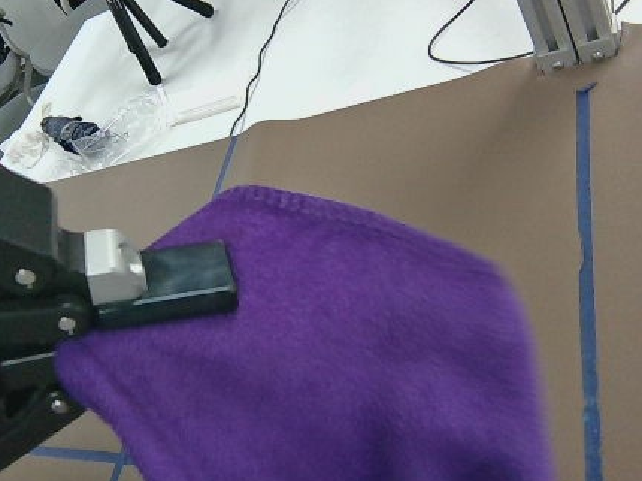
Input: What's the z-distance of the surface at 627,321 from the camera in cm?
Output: 48.2 cm
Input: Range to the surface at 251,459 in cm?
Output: 19.4 cm
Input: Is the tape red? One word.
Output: No
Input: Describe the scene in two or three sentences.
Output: A black gripper holds a piece of purple fabric above a surface covered in brown paper marked with blue tape. Behind it is a white surface with black cables, some clear plastic and the legs of a black stand. A metal frame piece stands at the top right.
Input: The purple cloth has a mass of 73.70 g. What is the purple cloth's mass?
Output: 73.70 g
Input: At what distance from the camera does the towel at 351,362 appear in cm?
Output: 20.3 cm
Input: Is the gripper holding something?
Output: Yes, it is holding a purple cloth.
